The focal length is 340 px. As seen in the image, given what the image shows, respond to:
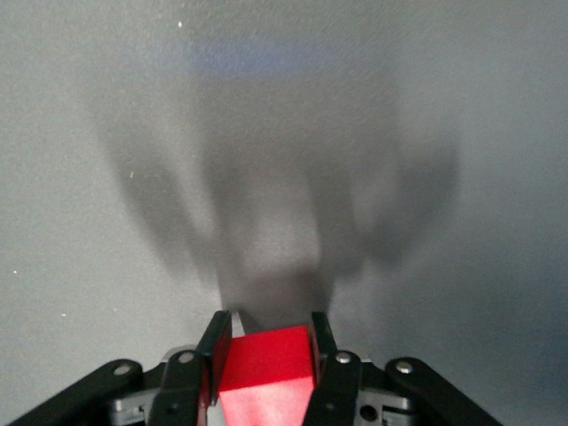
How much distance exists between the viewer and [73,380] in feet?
0.559

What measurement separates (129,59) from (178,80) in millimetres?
19

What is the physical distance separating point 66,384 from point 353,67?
201 mm

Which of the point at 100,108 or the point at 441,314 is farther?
the point at 441,314

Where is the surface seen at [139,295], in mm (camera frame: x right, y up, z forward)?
(-67, -37, 157)

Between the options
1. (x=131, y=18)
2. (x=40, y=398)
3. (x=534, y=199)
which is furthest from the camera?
(x=40, y=398)

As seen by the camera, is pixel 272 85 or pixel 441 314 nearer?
pixel 272 85

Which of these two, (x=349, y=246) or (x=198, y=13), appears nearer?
(x=198, y=13)

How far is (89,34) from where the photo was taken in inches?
4.79

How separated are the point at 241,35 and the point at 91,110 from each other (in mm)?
64

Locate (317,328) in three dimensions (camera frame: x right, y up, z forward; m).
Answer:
(0.013, -0.047, 0.140)

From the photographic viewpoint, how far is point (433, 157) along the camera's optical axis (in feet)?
0.470

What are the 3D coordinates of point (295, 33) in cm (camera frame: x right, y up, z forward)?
(0.3, 6.6, 12.5)

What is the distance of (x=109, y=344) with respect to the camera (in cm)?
16.5

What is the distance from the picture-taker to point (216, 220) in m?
0.147

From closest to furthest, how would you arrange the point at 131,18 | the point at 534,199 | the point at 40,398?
the point at 131,18, the point at 534,199, the point at 40,398

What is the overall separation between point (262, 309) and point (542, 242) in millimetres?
135

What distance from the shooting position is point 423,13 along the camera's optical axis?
12.5 cm

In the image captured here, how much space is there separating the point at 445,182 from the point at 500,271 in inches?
2.18

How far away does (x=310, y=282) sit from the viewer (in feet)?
0.523

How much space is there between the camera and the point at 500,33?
129mm

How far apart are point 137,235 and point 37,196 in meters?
0.042

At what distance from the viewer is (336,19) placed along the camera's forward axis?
4.90 inches
